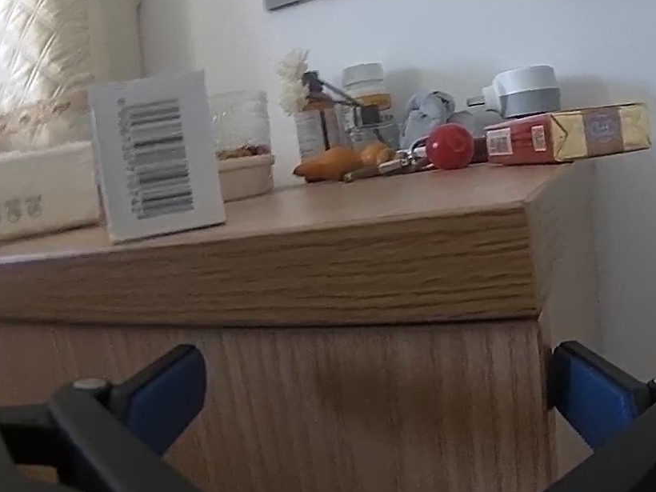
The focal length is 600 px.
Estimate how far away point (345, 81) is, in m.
0.58
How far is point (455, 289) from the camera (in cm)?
13.1
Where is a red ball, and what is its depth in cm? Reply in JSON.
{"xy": [450, 146], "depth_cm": 37.0}
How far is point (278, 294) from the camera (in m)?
0.15
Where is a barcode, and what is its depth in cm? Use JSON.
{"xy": [153, 138], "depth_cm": 18.1}
